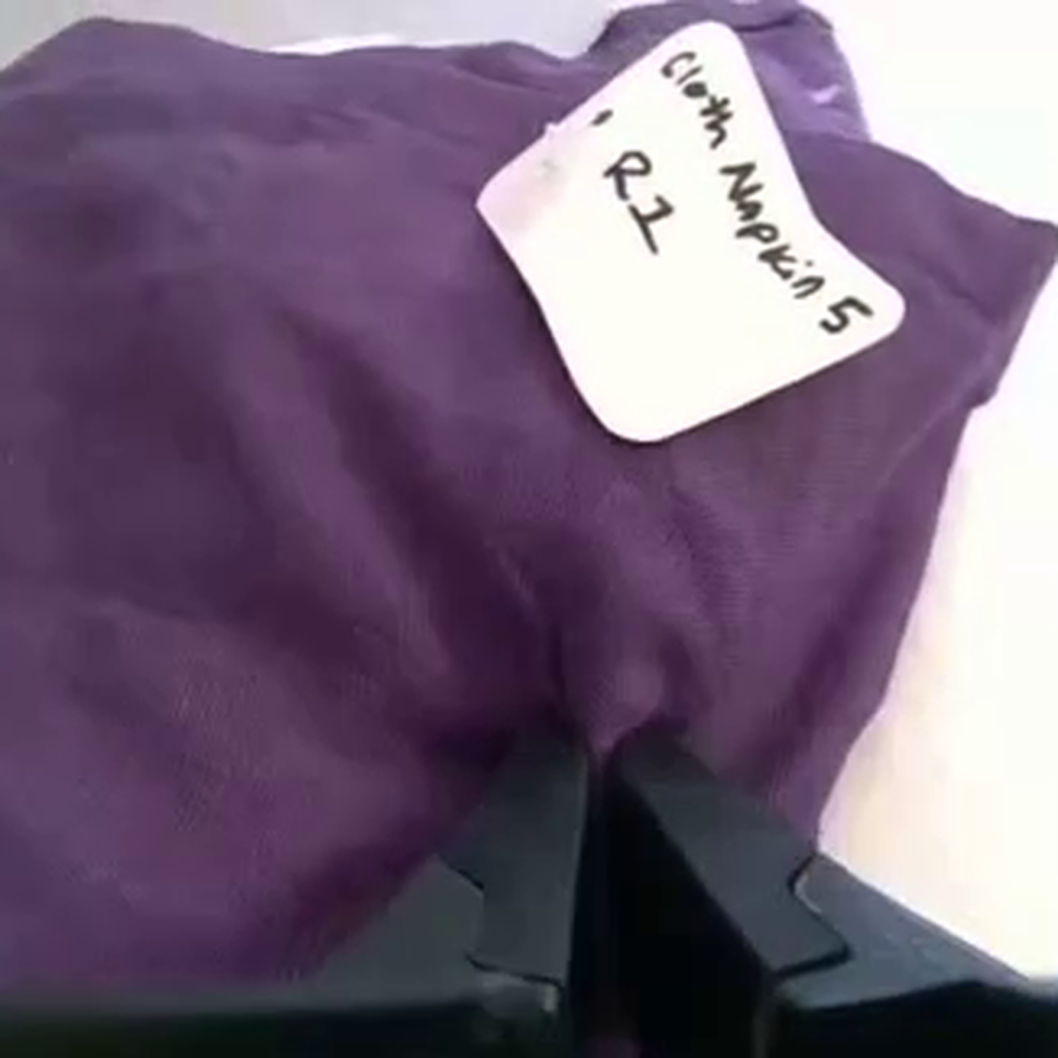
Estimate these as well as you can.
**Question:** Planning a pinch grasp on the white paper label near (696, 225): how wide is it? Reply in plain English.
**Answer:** About 35 mm.

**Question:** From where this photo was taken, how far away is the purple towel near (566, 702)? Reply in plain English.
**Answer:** About 108 mm.

